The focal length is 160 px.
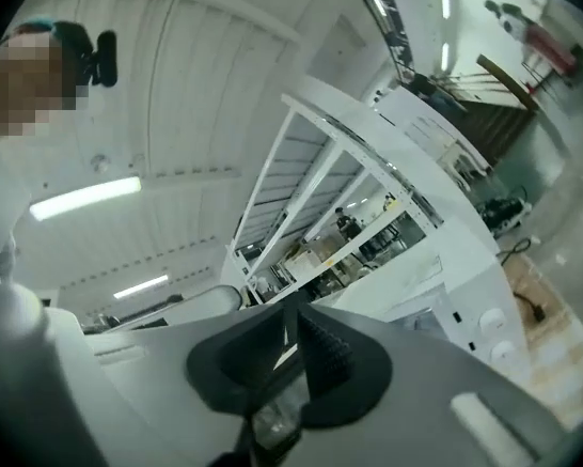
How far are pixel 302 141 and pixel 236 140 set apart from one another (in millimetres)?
1176

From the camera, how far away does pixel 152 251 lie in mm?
2476

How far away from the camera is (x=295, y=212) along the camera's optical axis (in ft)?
3.61

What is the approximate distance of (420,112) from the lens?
1.90m

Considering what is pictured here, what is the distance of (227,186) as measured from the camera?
8.196 ft

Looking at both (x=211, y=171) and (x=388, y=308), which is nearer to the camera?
(x=388, y=308)

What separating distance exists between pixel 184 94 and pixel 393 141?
183.0 centimetres

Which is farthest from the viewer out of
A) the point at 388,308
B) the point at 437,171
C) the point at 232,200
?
the point at 232,200

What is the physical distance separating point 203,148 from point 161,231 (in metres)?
1.60

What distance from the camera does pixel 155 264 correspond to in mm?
2771

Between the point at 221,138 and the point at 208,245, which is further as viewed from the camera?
the point at 208,245

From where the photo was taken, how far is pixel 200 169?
190.1cm

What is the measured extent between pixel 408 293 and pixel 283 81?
200.6cm

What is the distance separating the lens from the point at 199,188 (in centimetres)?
215.5

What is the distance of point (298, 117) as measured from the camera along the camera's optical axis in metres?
0.93

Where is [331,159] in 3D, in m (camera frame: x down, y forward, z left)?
(-0.397, 0.804, -0.215)

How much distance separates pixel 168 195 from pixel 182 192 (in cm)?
19.7

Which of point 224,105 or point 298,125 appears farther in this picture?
point 224,105

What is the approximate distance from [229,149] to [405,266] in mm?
2276

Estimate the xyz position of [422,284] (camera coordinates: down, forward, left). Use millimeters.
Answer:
(88, 220, -217)

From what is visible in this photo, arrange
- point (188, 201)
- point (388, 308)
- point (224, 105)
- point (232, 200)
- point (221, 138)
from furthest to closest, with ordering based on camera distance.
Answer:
point (232, 200)
point (188, 201)
point (221, 138)
point (224, 105)
point (388, 308)

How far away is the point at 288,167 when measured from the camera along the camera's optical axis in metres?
1.36

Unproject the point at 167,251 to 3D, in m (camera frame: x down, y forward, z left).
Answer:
(0.383, 2.769, 2.470)
